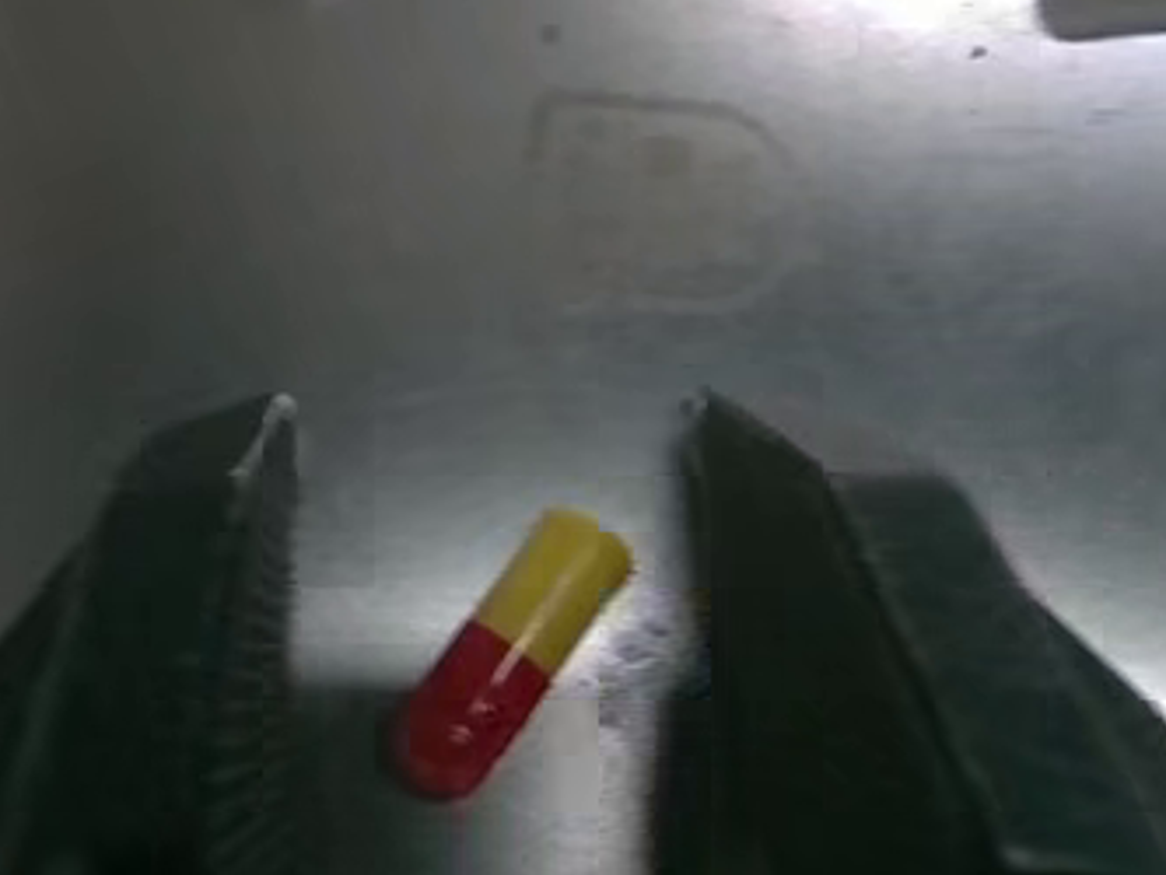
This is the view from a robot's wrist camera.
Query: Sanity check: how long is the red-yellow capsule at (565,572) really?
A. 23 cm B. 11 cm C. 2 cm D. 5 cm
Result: C
